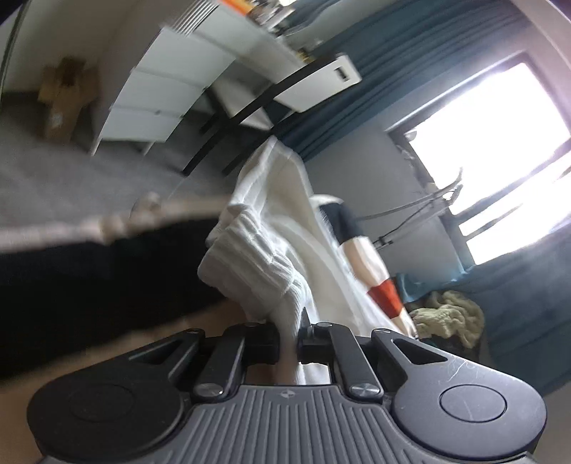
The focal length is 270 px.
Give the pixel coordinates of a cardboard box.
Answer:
(64, 96)

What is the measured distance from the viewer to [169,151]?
1281 mm

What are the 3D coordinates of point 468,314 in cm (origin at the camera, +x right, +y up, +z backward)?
(108.0, -39.5, -131.9)

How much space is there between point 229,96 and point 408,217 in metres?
1.242

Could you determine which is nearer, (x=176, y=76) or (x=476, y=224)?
(x=176, y=76)

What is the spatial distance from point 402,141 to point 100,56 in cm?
187.0

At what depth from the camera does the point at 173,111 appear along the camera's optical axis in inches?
37.27

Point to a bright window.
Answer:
(499, 150)

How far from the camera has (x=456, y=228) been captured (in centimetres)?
158.4

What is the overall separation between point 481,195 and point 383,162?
766 millimetres

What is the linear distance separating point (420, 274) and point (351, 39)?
170.2 cm

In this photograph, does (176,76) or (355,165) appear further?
(355,165)

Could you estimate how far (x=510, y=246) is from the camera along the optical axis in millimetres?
1397

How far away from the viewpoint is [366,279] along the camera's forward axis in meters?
0.571

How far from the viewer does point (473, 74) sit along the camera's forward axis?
1.193 metres

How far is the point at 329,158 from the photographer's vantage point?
1.785 meters

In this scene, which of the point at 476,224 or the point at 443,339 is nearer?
the point at 443,339

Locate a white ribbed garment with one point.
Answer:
(271, 242)

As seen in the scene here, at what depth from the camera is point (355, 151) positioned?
1.700m

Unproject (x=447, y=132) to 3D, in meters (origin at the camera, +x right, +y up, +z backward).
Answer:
(1.108, 0.813, -1.507)
